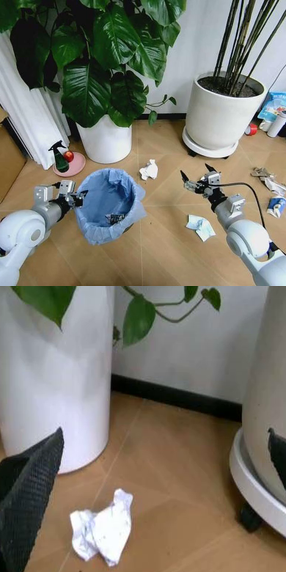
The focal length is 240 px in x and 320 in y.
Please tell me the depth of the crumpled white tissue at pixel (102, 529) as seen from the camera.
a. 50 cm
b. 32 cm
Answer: a
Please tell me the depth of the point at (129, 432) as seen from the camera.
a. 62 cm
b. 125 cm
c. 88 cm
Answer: c
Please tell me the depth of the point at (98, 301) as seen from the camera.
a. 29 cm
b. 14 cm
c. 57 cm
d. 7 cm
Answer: c
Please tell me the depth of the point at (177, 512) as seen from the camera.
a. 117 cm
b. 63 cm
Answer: b
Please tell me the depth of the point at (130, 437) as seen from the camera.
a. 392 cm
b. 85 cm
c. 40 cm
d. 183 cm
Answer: b
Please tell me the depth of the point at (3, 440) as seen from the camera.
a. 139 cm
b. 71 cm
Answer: b
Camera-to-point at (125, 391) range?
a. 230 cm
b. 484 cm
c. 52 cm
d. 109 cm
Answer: d
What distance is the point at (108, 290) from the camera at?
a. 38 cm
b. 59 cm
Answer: b
